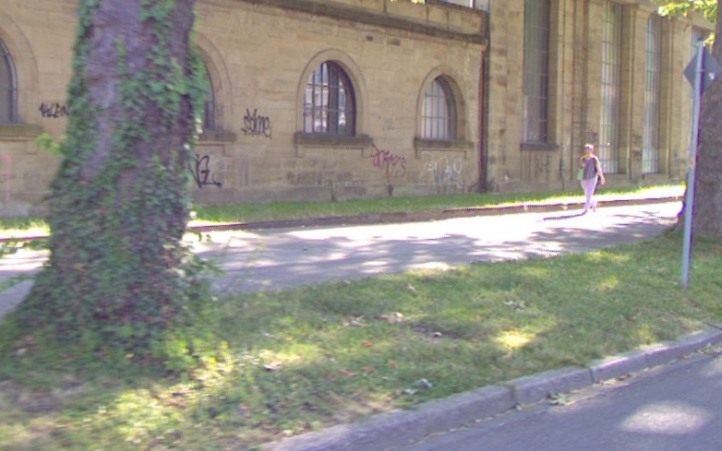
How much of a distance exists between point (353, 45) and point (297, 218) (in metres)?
8.10

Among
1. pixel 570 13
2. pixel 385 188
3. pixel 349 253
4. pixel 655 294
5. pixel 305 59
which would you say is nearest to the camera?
pixel 655 294

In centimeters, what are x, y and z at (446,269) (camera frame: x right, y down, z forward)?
(97, 49, 1129)

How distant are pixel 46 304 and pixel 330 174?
56.9 ft

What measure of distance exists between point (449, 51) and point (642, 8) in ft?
42.9

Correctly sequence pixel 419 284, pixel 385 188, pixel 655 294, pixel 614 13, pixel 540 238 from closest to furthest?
pixel 419 284 < pixel 655 294 < pixel 540 238 < pixel 385 188 < pixel 614 13

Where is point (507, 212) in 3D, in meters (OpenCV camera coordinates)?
(3.22, -0.30, 21.98)

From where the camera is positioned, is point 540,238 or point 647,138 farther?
point 647,138

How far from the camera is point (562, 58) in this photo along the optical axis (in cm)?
3265

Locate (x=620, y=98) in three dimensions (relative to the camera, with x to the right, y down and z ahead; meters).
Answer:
(9.50, -4.66, 37.02)

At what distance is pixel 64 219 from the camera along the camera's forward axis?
5.68m

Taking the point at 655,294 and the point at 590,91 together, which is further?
the point at 590,91

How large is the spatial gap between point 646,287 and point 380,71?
14.0m

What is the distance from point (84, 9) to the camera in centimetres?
558

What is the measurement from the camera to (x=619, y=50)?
121 ft

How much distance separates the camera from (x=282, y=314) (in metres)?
7.94

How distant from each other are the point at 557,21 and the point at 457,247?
20.2 meters

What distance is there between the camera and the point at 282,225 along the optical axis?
15.9 meters

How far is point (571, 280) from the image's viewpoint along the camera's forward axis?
11.3 meters

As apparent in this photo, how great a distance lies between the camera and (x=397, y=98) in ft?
82.2

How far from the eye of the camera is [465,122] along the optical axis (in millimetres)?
28167

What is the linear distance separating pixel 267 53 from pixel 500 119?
1055 cm
